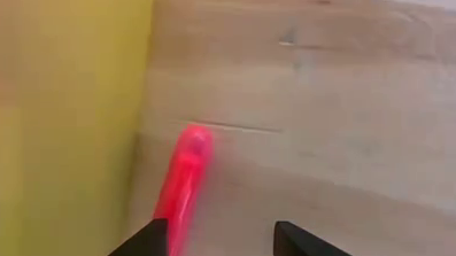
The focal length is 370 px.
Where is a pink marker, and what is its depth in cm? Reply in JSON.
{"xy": [191, 156], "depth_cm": 10.8}
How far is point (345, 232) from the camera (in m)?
0.106
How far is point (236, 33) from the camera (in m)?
0.095
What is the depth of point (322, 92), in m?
0.094
